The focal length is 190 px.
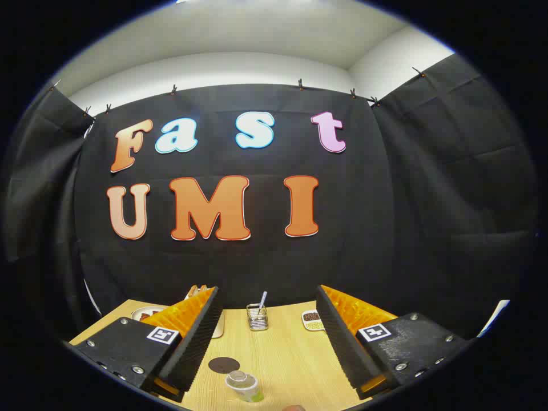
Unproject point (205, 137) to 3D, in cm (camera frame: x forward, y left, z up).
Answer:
(78.6, 32.0, 36.8)

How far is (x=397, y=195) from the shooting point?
883 mm

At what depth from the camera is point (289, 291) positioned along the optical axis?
2.448 ft

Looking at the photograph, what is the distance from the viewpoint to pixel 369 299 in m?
0.783

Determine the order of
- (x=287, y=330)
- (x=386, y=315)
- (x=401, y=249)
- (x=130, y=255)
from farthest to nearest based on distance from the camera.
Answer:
(x=401, y=249) → (x=130, y=255) → (x=287, y=330) → (x=386, y=315)

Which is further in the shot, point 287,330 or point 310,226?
point 310,226

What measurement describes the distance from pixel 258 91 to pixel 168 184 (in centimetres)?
75.5

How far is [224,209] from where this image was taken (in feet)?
2.437

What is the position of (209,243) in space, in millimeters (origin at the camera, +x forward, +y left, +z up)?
(725, 267, -178)

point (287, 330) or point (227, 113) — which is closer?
point (287, 330)

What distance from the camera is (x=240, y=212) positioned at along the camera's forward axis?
2.460ft

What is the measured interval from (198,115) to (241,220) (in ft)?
2.145

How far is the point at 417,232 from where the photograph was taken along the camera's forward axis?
29.71 inches

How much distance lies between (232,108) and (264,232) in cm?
73.0

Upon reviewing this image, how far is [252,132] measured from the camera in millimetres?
818

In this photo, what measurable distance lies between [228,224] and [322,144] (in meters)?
0.625

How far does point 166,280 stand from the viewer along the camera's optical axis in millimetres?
693

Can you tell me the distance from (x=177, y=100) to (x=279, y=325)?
135.7 centimetres

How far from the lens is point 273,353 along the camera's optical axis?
0.396m

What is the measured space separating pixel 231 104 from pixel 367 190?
0.864m

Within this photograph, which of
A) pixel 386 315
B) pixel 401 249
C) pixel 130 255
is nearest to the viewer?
pixel 386 315

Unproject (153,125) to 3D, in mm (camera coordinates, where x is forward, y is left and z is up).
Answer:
(764, 640, 501)
